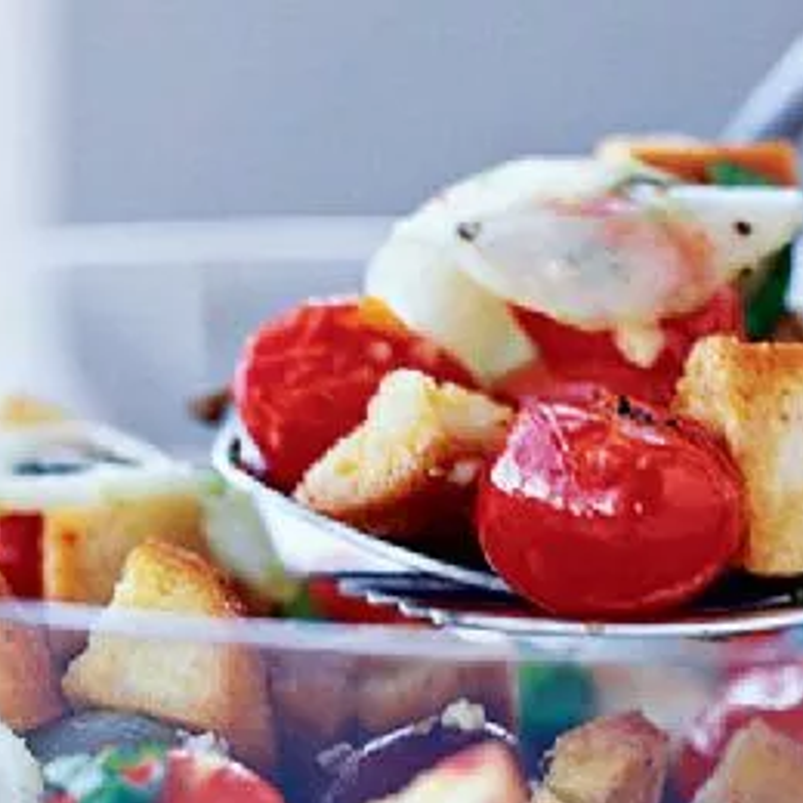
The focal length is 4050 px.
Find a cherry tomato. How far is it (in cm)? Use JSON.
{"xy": [609, 511], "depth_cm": 44.6}
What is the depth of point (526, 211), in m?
0.488
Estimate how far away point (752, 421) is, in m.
0.457
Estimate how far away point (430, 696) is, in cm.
37.4
